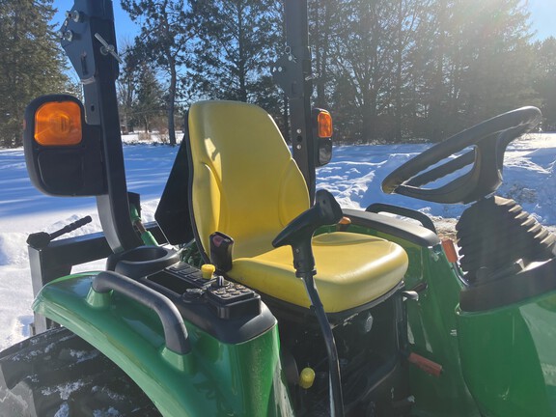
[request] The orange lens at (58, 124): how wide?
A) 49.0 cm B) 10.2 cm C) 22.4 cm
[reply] B) 10.2 cm
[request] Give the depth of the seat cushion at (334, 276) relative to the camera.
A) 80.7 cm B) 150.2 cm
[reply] B) 150.2 cm
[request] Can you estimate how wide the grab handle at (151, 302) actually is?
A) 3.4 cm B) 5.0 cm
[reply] A) 3.4 cm
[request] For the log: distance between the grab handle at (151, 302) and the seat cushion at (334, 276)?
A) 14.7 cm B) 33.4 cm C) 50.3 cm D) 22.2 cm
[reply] C) 50.3 cm
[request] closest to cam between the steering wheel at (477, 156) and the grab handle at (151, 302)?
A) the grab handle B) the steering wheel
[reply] A) the grab handle
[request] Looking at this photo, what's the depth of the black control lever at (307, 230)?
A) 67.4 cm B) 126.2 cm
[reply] B) 126.2 cm
